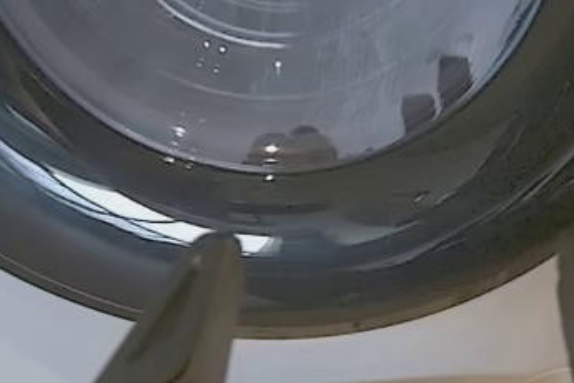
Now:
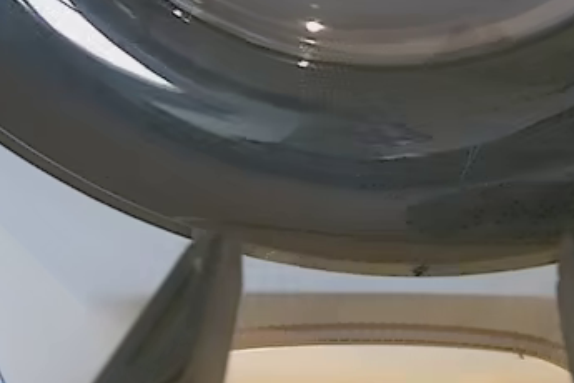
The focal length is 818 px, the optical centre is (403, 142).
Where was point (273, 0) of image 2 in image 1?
[226, 146]
